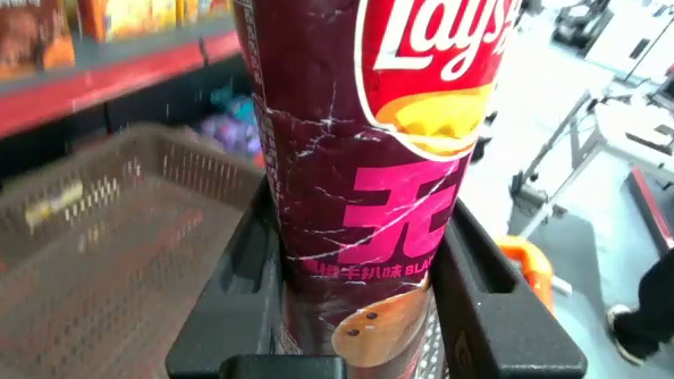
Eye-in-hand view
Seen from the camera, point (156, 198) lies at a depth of 0.556 metres.
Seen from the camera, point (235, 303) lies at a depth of 0.075 metres.
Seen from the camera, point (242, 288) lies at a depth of 0.081 metres.
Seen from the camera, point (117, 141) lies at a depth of 0.503 metres.
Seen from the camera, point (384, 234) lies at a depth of 0.079 metres.
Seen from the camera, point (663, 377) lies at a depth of 1.410 metres.
